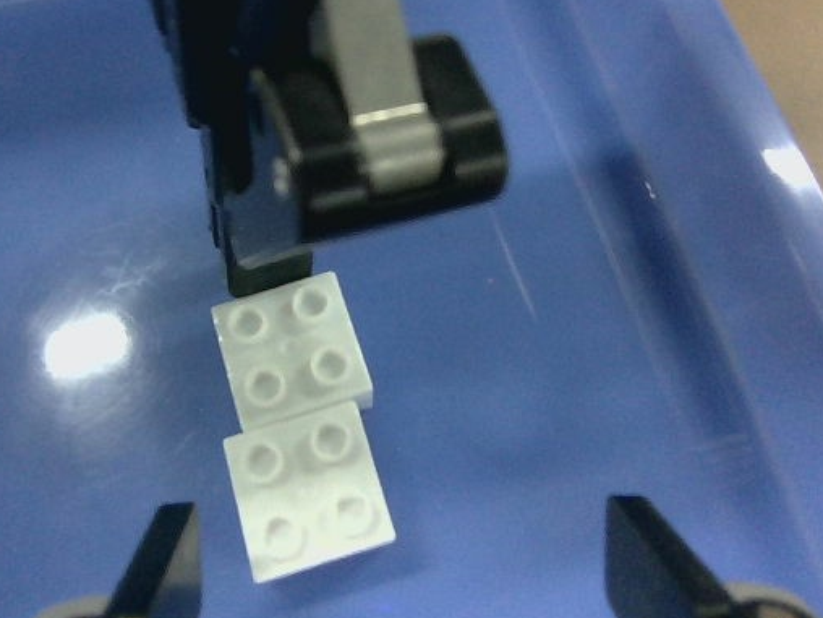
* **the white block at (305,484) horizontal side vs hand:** left
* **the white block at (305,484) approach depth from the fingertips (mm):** 7
